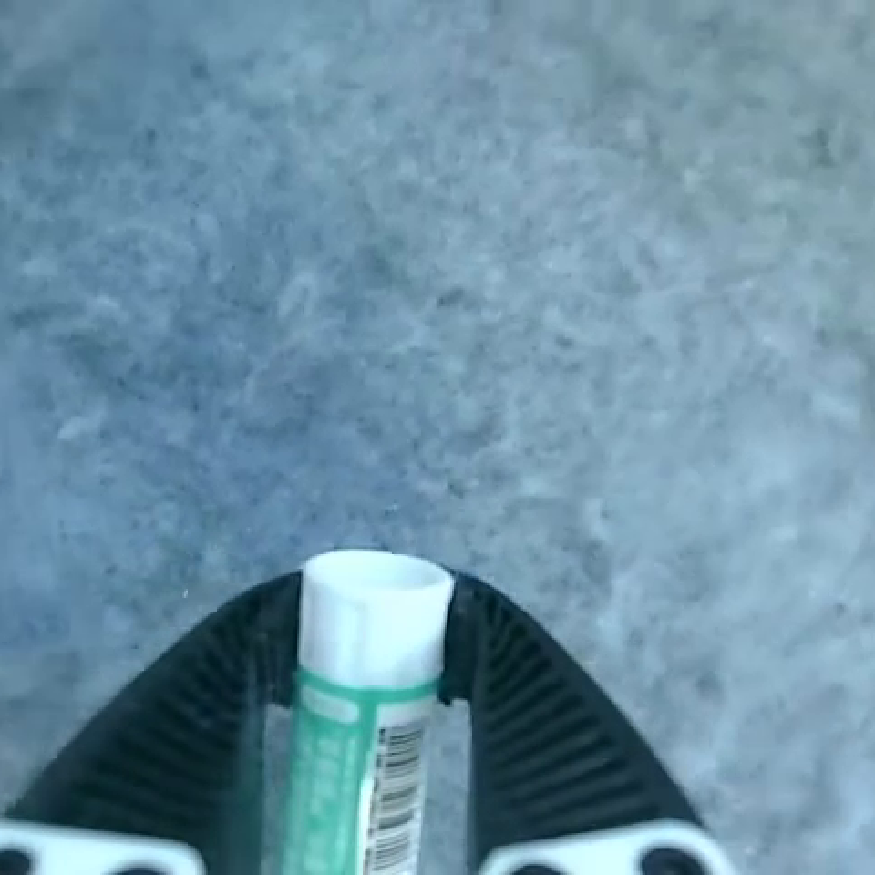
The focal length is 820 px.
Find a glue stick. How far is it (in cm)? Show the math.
Position in the image: (374, 611)
Edge pixels: (294, 710), (429, 720)
Size in pixels = √((429 − 294)² + (720 − 710)²) = 135 px
Physical size ≈ 1.9 cm
Distance from the camera = focal length × physical size / size in pixels = 820 × 1.9 / 135 = 11.5 cm
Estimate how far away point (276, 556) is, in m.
0.139
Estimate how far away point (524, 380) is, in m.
0.139
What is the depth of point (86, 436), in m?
0.136
